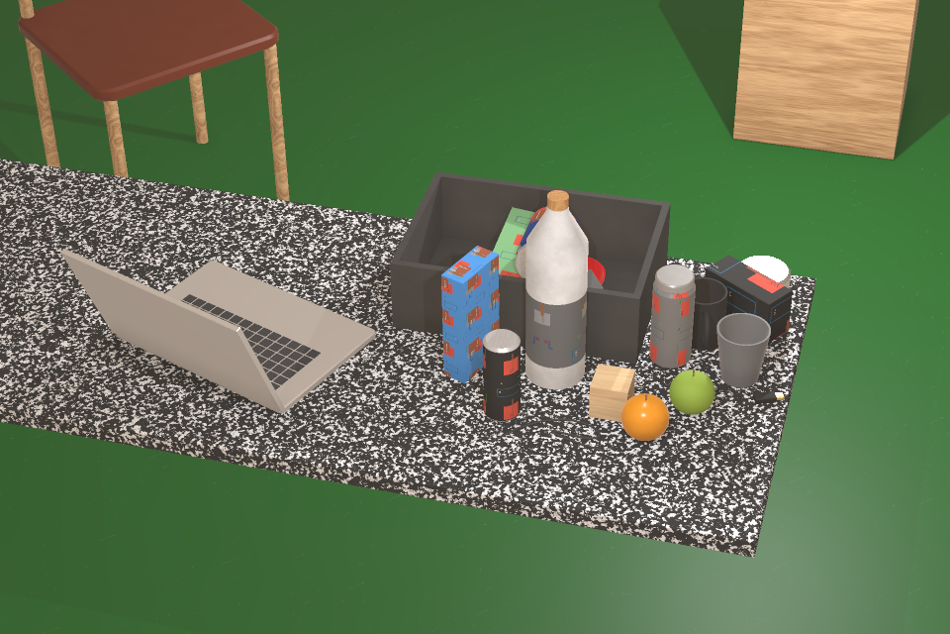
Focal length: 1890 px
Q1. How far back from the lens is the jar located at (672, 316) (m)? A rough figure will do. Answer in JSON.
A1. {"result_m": 2.8}

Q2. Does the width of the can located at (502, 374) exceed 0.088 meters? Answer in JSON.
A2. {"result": false}

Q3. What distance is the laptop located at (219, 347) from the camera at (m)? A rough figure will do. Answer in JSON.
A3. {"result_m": 2.7}

